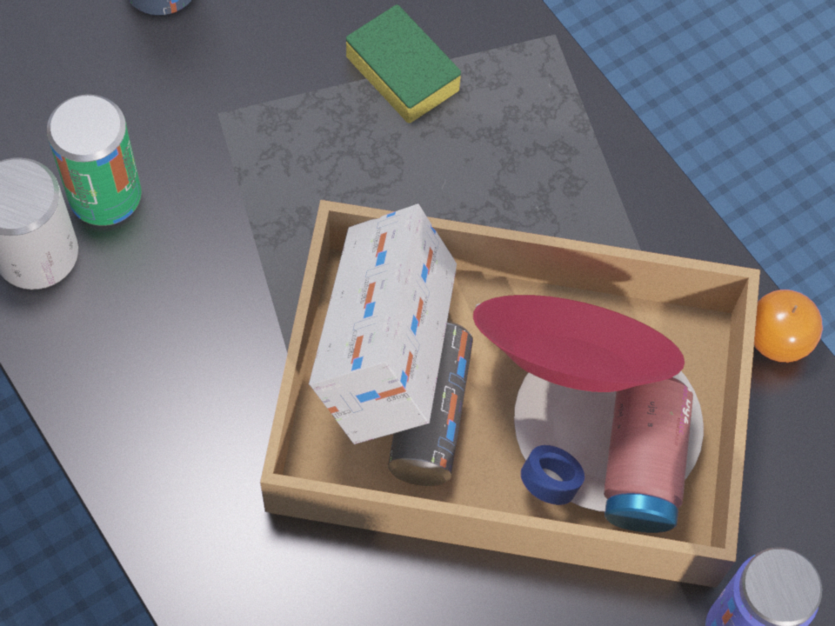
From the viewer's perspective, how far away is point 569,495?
1355 millimetres

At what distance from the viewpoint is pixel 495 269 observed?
4.837ft

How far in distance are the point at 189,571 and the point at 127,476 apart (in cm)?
9.9

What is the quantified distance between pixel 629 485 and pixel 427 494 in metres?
0.18

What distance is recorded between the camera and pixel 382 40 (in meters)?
1.55

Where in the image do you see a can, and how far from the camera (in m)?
[33, 226], 1.374 m

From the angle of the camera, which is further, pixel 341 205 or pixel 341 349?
pixel 341 205

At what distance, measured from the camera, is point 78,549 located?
232.3cm

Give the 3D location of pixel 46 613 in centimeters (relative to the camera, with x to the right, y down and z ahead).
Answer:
(-50.9, 41.3, 228.4)

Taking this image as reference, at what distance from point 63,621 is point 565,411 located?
1102mm

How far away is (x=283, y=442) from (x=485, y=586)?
0.670 feet

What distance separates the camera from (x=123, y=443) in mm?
1410

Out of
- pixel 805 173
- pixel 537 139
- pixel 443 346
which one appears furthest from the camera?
pixel 805 173

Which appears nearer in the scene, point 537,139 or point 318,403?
point 318,403

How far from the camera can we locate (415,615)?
53.36 inches

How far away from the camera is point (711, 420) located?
1.43 metres

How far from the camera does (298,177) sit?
5.003 ft

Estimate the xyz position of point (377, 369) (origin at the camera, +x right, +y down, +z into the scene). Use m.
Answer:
(-0.030, 0.043, 1.273)
